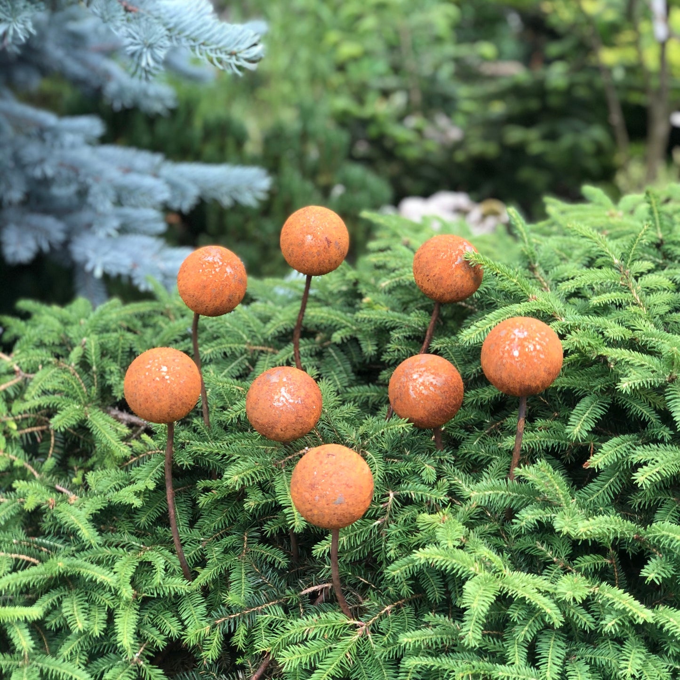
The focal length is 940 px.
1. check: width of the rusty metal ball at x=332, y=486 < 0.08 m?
yep
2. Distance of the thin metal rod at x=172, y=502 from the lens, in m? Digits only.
0.761
